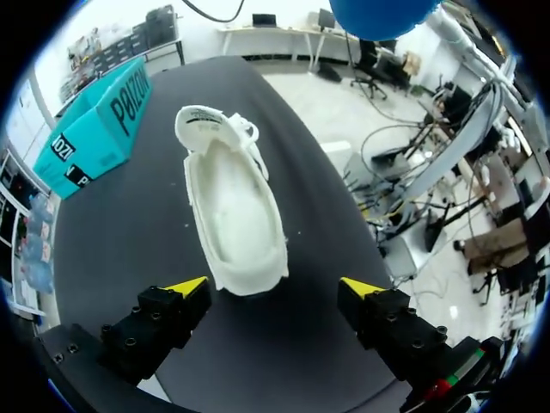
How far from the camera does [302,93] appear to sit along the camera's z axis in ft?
6.07

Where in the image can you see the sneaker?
(235, 214)

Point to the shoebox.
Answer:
(94, 120)

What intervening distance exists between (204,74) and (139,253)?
24.67 inches

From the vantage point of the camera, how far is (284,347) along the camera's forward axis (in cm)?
18.5

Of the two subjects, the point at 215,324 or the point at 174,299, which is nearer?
the point at 174,299

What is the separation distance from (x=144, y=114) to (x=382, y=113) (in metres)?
2.63

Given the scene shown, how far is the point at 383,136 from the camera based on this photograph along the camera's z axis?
1.64 m

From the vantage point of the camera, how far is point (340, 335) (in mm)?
194

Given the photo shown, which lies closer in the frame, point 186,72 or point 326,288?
point 326,288

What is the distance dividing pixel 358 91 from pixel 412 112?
3.860ft

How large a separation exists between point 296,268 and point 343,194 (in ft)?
0.48

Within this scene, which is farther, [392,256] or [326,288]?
[392,256]

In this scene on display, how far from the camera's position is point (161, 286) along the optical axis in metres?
0.20

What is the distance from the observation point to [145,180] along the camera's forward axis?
0.893 ft

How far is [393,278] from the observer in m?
0.84

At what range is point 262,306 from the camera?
0.680 ft

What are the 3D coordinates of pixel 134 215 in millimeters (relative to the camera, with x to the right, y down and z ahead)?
(-240, 7, 241)

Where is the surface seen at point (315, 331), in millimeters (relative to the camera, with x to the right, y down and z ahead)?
(53, 158, 196)
